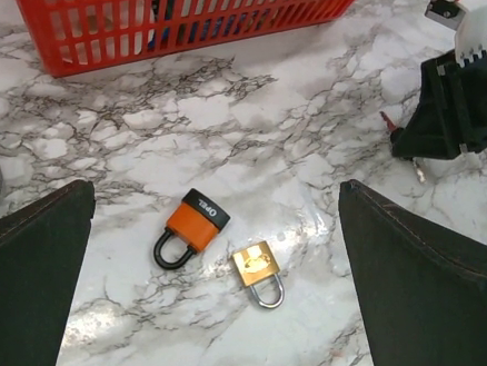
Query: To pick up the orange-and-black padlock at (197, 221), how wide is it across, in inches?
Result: ~1.6 inches.
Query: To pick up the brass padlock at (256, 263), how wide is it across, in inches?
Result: ~1.4 inches.
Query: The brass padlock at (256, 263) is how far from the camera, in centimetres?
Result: ~39.5 centimetres.
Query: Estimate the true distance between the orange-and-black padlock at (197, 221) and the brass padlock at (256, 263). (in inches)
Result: ~2.6 inches.
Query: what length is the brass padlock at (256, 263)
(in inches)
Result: ~2.2 inches.
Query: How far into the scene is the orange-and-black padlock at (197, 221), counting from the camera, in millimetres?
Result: ~389 millimetres.
